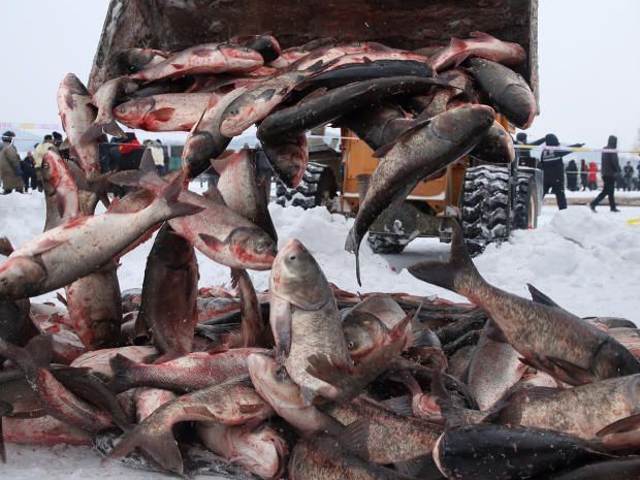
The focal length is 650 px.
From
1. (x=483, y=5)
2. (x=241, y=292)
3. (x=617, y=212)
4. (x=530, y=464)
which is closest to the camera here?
(x=530, y=464)

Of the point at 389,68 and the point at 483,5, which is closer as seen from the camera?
the point at 389,68

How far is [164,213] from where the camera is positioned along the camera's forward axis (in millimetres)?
2818

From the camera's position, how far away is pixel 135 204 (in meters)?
3.02

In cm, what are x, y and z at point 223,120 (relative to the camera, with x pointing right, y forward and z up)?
(-44, 295, 54)

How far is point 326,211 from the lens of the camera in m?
9.09

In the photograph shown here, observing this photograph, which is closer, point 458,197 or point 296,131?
point 296,131

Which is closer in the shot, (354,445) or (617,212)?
(354,445)

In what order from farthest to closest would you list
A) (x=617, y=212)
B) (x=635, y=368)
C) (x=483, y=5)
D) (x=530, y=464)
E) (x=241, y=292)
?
(x=617, y=212) > (x=483, y=5) > (x=241, y=292) > (x=635, y=368) > (x=530, y=464)

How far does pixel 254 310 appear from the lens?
10.4ft

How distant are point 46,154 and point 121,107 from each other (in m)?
0.43

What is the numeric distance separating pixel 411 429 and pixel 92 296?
1.77 metres

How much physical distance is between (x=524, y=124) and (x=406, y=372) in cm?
121

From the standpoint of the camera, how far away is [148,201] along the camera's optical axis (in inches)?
120

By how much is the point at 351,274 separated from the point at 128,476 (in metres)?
5.05

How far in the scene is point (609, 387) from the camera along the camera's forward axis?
7.47 feet

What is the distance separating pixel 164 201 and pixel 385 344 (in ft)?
3.67

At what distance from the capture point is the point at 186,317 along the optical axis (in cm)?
321

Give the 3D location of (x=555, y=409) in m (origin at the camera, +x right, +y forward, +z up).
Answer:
(0.82, 2.29, -0.59)

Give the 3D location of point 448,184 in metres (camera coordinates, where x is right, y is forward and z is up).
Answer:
(1.82, 9.23, 0.79)

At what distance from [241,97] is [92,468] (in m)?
1.68

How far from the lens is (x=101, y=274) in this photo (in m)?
3.29

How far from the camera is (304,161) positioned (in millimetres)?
3066
